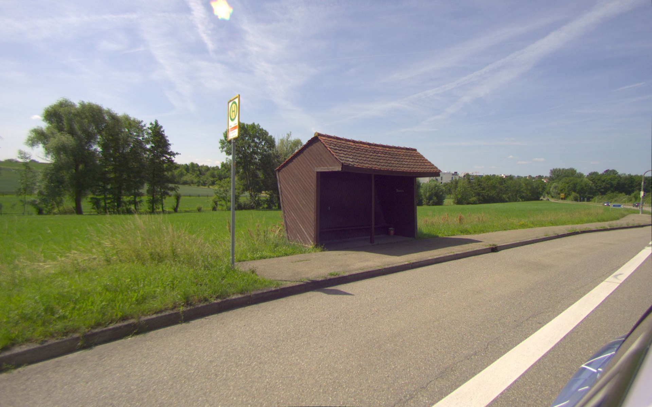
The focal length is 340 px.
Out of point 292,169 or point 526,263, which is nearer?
point 526,263

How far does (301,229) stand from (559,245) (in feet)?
29.7

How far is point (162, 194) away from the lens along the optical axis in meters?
63.6

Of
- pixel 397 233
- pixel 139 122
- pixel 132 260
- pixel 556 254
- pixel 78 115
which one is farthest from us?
pixel 139 122

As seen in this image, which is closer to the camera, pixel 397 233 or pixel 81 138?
pixel 397 233

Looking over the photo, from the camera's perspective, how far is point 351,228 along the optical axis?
1189 cm

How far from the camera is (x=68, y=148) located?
177ft

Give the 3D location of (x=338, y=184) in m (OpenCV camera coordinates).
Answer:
(0.59, -0.52, 12.21)

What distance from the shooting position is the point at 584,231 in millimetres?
16333

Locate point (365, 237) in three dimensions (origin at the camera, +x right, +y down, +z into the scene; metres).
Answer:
(1.53, 1.29, 11.74)

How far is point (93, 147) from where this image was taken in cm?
5965

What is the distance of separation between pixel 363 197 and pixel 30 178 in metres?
67.3

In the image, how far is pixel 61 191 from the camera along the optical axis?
56204 millimetres

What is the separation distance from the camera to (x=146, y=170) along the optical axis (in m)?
62.4

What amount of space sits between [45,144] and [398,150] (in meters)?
65.8

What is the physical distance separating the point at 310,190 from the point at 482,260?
477 centimetres

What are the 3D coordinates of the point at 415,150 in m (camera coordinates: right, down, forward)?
(3.36, -1.71, 12.07)

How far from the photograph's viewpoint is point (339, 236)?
11464 millimetres

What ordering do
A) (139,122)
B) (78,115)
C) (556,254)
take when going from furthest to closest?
(139,122) → (78,115) → (556,254)

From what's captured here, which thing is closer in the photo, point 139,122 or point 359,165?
point 359,165

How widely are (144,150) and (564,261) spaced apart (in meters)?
67.7

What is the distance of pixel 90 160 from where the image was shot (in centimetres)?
5806

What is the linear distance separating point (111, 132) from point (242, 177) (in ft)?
83.9
